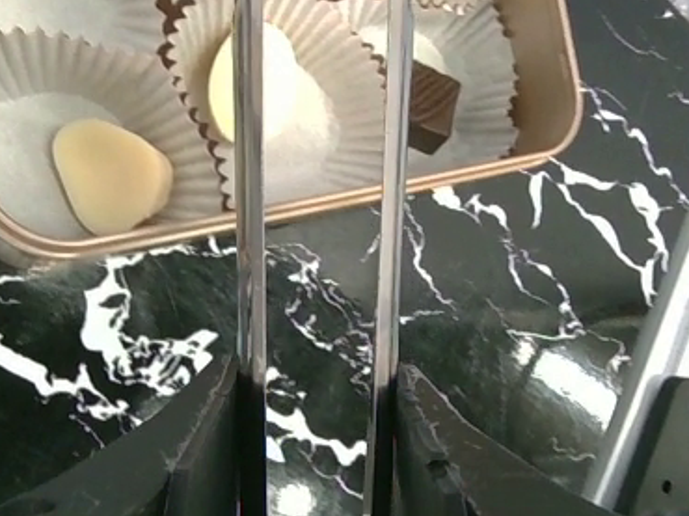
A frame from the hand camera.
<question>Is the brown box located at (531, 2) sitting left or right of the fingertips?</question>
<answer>Right.</answer>
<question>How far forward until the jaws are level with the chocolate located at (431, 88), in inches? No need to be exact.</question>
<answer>5 inches.</answer>
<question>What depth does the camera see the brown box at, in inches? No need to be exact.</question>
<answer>9 inches.</answer>
